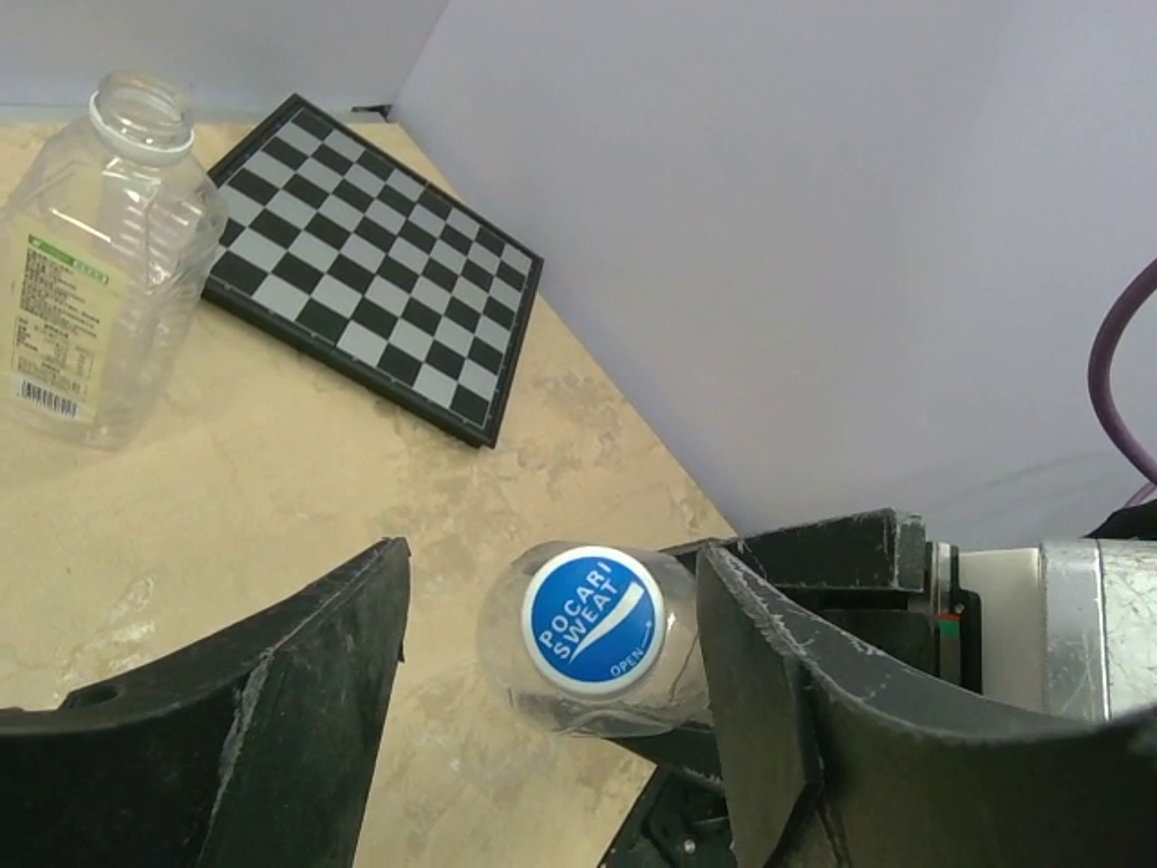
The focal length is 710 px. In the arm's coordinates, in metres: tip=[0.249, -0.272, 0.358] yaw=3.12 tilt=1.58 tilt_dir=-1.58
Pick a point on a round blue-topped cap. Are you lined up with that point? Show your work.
Round blue-topped cap: pixel (592, 604)
Going straight down, the gripper lands at: (189, 865)
Gap right in the picture ≈ 0.020 m
Gap up in the picture ≈ 0.001 m
Picture right, in the arm's axes = (cos(yaw), sin(yaw)) = (cos(3.12), sin(3.12)) = (-1.000, 0.022)
Picture up, in the arm's axes = (-sin(yaw), cos(yaw)) = (-0.022, -1.000)
Move = gap right × picture right + gap up × picture up = 0.020 × (-1.000, 0.022) + 0.001 × (-0.022, -1.000) = (-0.020, -0.001) m
Target = tip + move = (0.249, -0.272) + (-0.020, -0.001) = (0.229, -0.273) m
Distance to move = √((-0.020)² + (-0.001)²) = 0.02002 m
Lined up (within 0.02 m)? 0.02002 ≥ 0.02, so no
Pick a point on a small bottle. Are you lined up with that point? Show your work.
Small bottle: pixel (588, 641)
Going straight down, the gripper lands at: (189, 865)
Gap right in the picture ≈ 0.021 m
Gap up in the picture ≈ -0.007 m (measured parallel to the ground, though from here the point appears above the landing spot)
Picture right, in the arm's axes = (cos(yaw), sin(yaw)) = (cos(3.12), sin(3.12)) = (-1.000, 0.022)
Picture up, in the arm's axes = (-sin(yaw), cos(yaw)) = (-0.022, -1.000)
Move = gap right × picture right + gap up × picture up = 0.021 × (-1.000, 0.022) + (-0.007) × (-0.022, -1.000) = (-0.021, 0.007) m
Target = tip + move = (0.249, -0.272) + (-0.021, 0.007) = (0.228, -0.265) m
Distance to move = √((-0.021)² + 0.007²) = 0.022 m
Lined up (within 0.02 m)? 0.022 ≥ 0.02, so no
